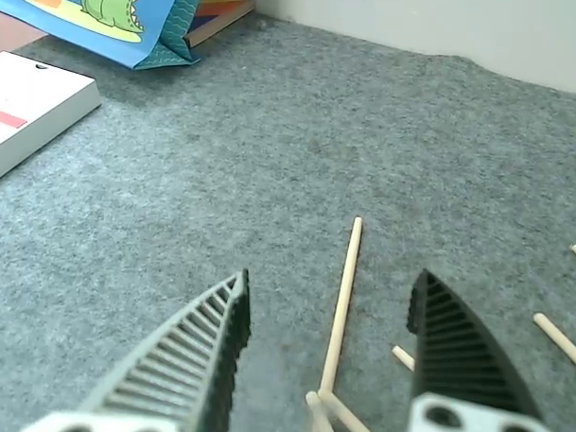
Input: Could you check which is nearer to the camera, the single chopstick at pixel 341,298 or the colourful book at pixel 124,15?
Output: the single chopstick
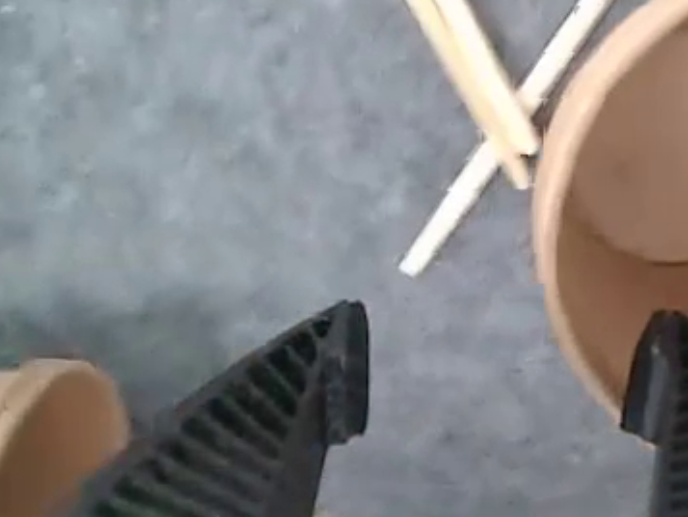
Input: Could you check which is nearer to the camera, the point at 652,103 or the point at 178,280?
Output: the point at 652,103
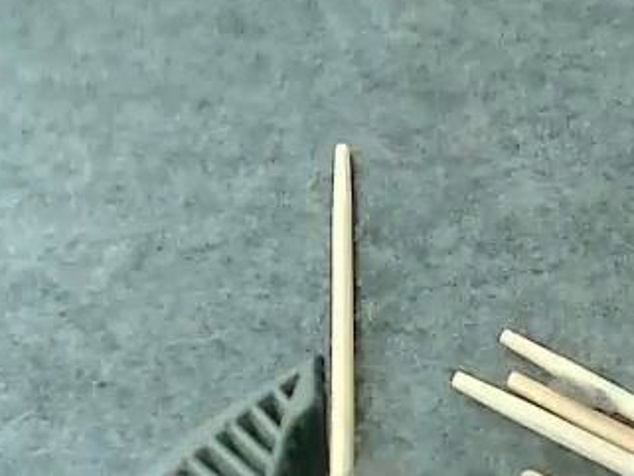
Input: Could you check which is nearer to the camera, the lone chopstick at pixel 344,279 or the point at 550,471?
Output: the point at 550,471
